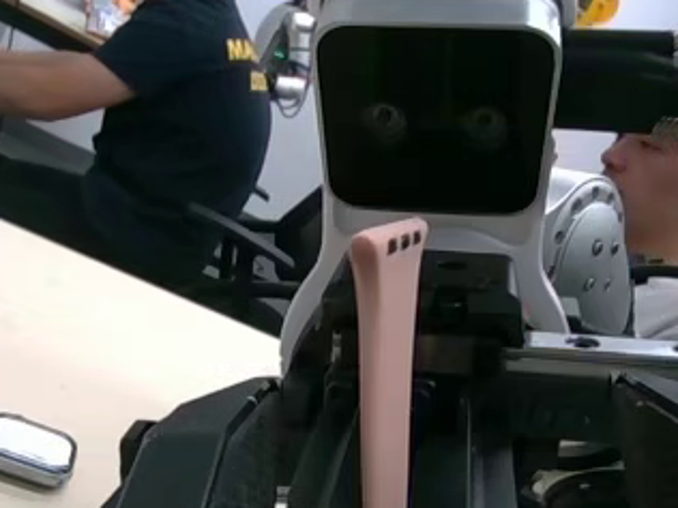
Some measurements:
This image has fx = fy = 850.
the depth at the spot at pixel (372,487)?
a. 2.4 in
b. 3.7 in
b
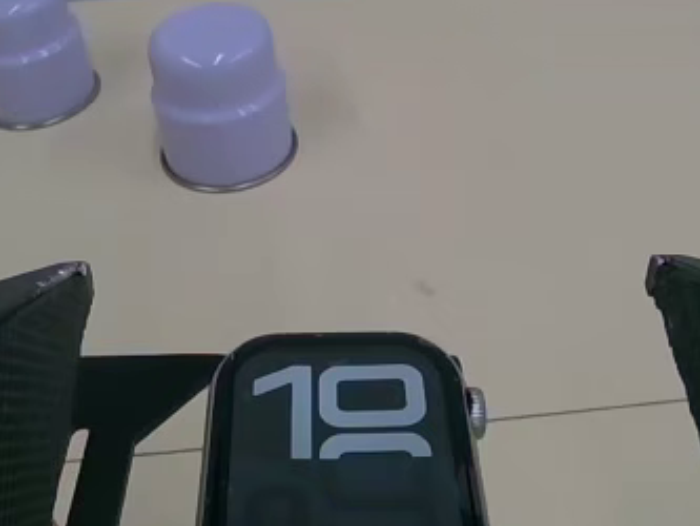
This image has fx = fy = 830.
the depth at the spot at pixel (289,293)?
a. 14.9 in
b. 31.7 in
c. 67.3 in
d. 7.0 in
a
